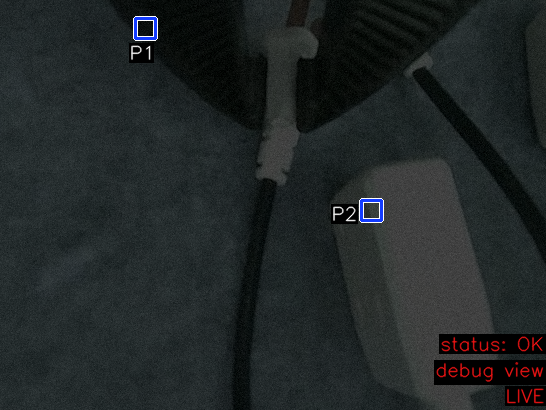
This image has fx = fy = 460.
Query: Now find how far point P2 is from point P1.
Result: 0.06 meters
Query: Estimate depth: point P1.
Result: 0.09 meters
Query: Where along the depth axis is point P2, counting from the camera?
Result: 0.10 meters
